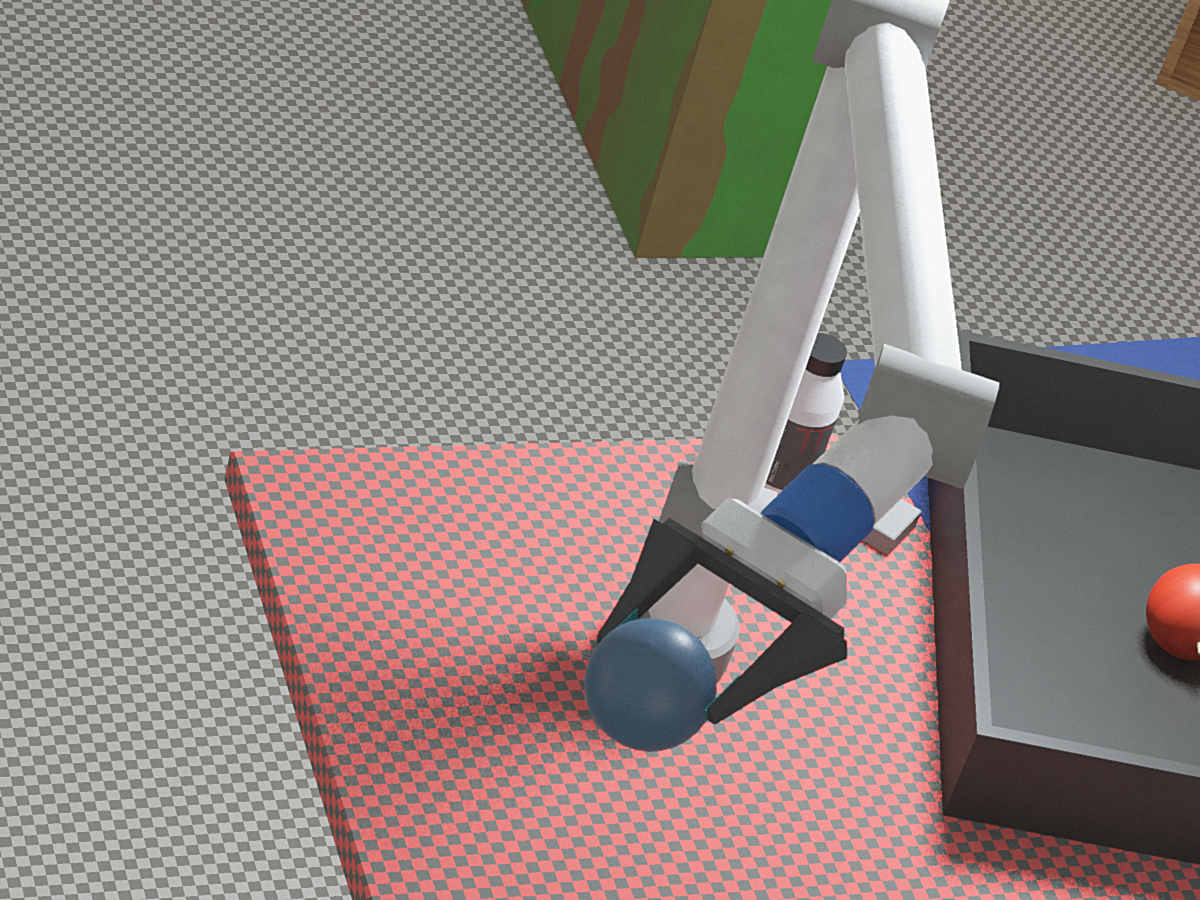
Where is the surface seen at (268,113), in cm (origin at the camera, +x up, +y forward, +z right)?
(36.8, 394.6, -36.2)

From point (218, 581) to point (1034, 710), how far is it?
1208 millimetres

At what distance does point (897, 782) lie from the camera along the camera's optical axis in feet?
7.51

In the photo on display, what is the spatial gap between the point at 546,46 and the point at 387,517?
6.055ft

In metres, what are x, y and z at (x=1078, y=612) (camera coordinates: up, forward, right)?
(-0.110, 2.446, 0.324)

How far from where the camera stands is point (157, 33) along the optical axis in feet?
13.15

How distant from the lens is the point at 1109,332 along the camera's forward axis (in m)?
4.00

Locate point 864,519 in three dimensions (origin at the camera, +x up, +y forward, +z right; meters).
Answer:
(-0.036, 1.861, 0.136)

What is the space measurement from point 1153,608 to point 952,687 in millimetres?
176

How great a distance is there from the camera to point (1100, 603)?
96.77 inches

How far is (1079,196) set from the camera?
4183 millimetres

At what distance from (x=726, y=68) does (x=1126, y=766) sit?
163.1 cm

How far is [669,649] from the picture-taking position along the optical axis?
1.78 metres

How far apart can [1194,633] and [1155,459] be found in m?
0.22

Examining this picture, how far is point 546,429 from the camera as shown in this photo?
3656 mm

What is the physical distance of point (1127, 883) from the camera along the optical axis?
2268mm

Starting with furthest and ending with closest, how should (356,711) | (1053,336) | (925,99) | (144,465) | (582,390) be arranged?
1. (1053,336)
2. (582,390)
3. (144,465)
4. (356,711)
5. (925,99)

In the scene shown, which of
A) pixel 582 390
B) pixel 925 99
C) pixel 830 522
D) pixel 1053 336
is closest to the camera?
pixel 830 522

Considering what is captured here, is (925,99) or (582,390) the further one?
(582,390)

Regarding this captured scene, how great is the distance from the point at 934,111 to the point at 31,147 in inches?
42.83

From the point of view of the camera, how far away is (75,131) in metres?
3.84

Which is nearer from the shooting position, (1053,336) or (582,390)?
(582,390)

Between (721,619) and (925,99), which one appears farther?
(721,619)
